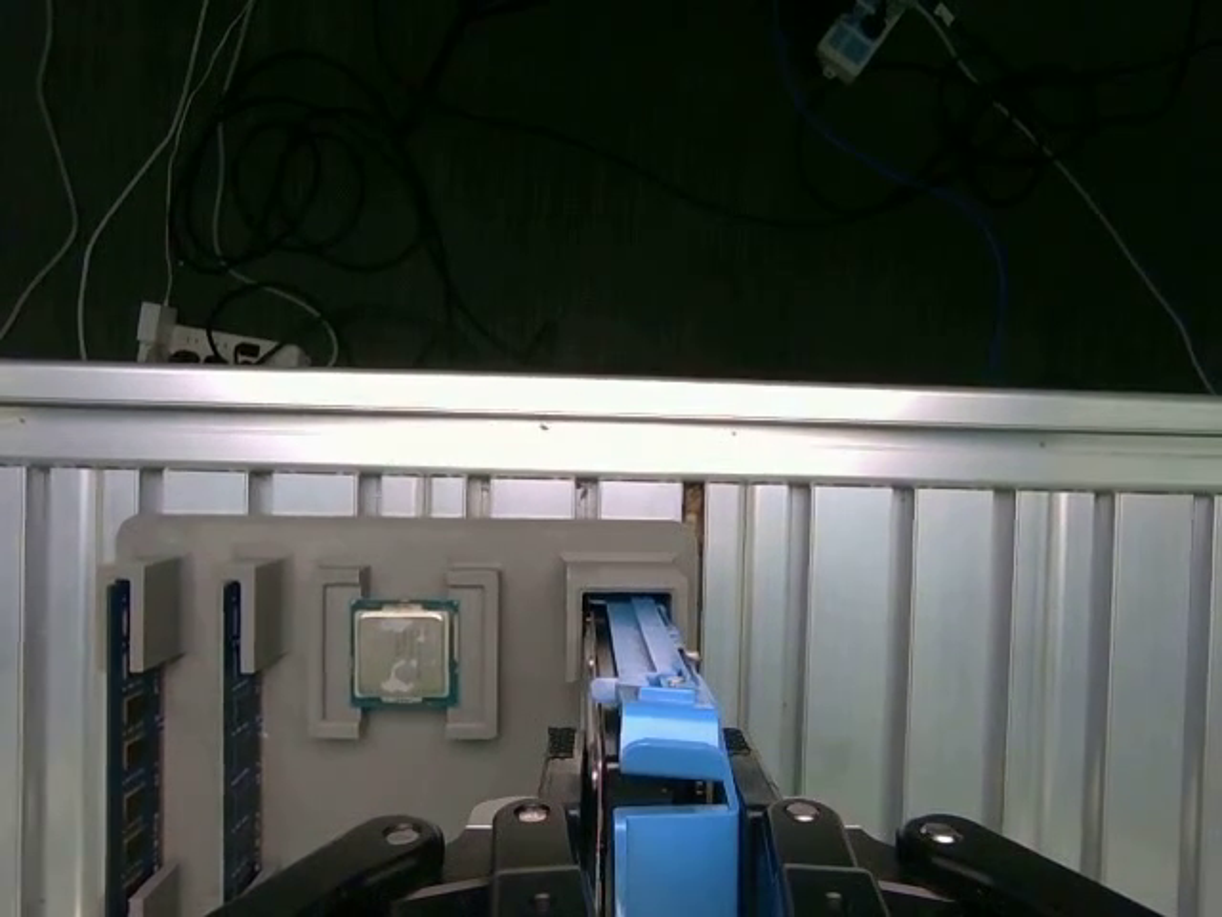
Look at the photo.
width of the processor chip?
about 1.4 inches
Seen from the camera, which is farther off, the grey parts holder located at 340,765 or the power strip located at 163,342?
the power strip
